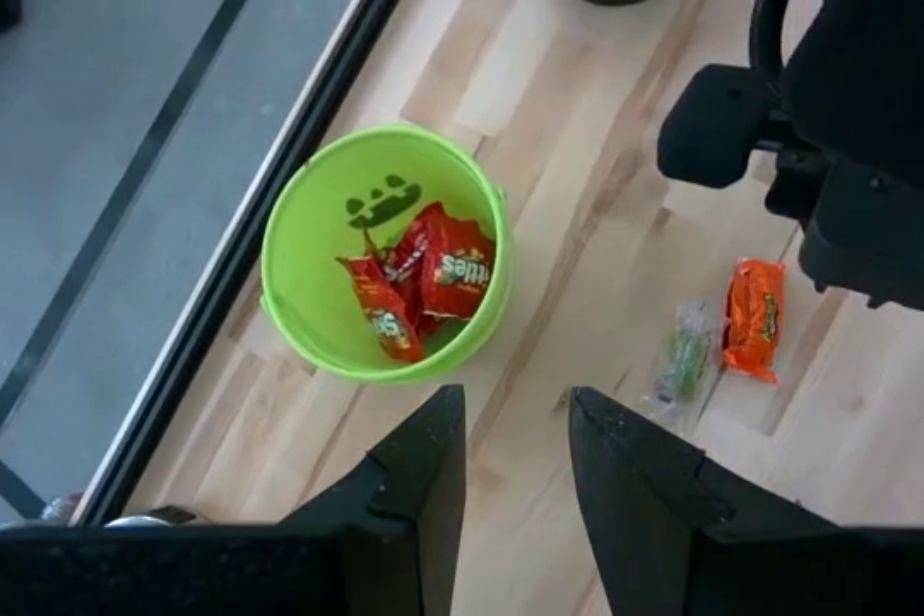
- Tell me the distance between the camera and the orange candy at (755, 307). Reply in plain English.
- It's 35.0 cm away.
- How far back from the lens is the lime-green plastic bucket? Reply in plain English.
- Depth: 36.3 cm.
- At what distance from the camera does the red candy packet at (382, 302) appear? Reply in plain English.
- I'd say 34.5 cm.
